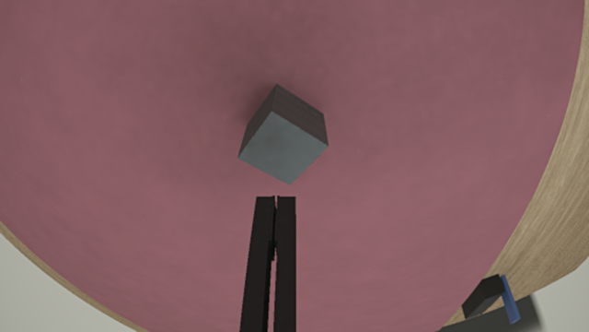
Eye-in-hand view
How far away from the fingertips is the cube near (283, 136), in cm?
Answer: 4.9 centimetres.
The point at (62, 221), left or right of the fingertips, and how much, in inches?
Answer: 15.1 inches left.
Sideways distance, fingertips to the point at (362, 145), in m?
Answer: 0.065 metres right.
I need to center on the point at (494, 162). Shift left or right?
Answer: Right.
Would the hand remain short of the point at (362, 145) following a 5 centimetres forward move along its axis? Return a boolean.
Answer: True
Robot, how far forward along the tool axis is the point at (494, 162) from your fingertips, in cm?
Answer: 9.0 centimetres.
